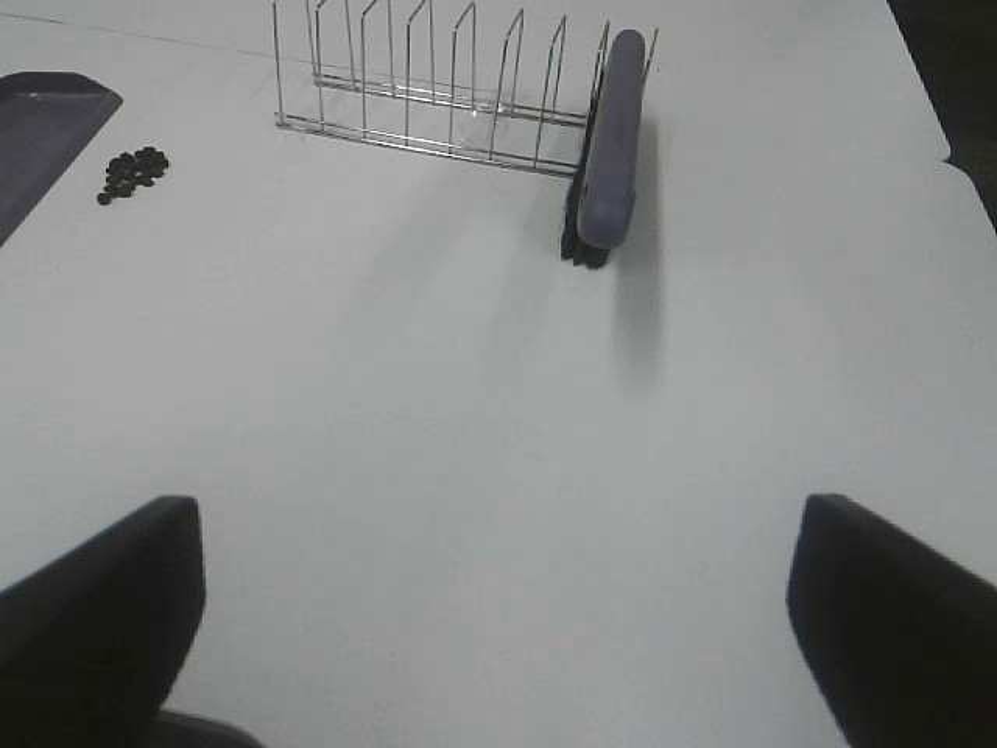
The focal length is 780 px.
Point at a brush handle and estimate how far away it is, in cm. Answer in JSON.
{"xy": [611, 167], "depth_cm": 40.8}
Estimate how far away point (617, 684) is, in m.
0.358
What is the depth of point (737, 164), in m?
0.677
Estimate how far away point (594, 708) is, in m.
0.351
